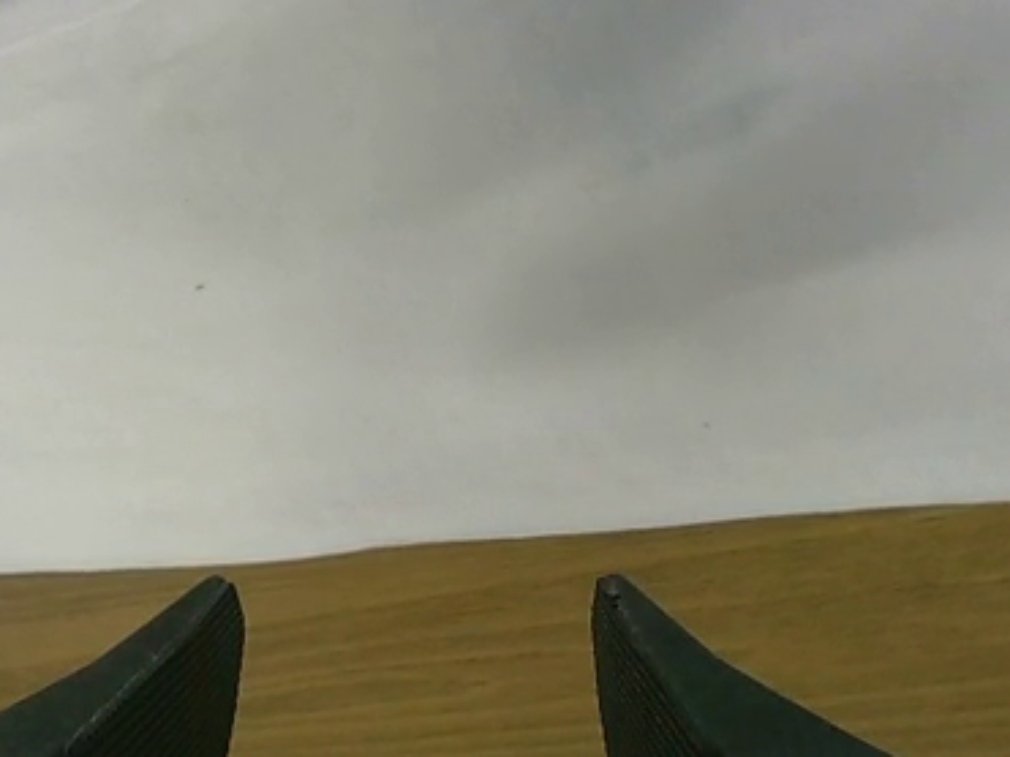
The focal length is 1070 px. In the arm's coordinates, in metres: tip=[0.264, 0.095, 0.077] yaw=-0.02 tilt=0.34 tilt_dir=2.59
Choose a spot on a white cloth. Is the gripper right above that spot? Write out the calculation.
White cloth: pixel (540, 164)
Going straight down, the gripper lands at: (521, 348)
Gap right in the picture ≈ 0.002 m
Gap up in the picture ≈ 0.036 m
Picture right, in the arm's axes = (cos(yaw), sin(yaw)) = (cos(-0.02), sin(-0.02)) = (1.000, -0.020)
Picture up, in the arm's axes = (-sin(yaw), cos(yaw)) = (0.020, 1.000)
Move = gap right × picture right + gap up × picture up = 0.002 × (1.000, -0.020) + 0.036 × (0.020, 1.000) = (0.003, 0.036) m
Goal = tip + move = (0.264, 0.095) + (0.003, 0.036) = (0.267, 0.131) m
Length of the move = √(0.003² + 0.036²) = 0.036 m
Lined up (within 0.02 m)? 0.036 ≥ 0.02, so no
